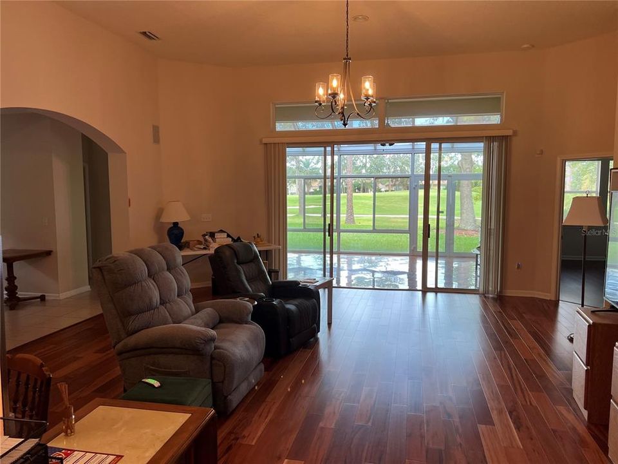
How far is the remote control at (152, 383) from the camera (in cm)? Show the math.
Edge pixels: (143, 378), (160, 386)
Actual size across the line of sight ≈ 10.7 cm
Size in the image = √((160 - 143)² + (386 - 378)²) = 19 px
Focal length ≈ 430 px
Depth = focal length · actual size / size in the image = 430 · 10.7 / 19 = 242.2 cm
